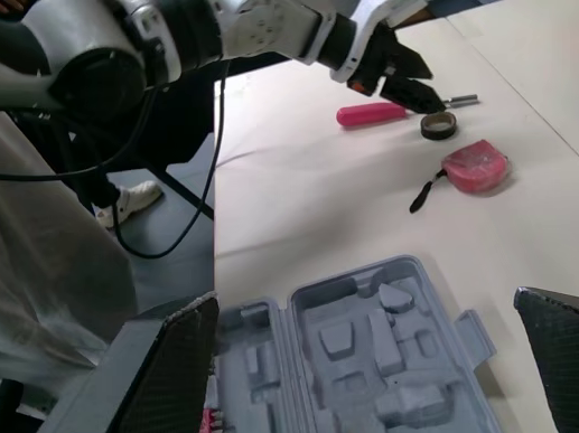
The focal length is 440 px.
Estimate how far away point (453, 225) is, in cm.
42.5
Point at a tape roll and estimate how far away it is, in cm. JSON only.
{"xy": [438, 125], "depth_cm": 51.7}
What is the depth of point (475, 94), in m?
0.559
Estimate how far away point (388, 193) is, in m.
0.473
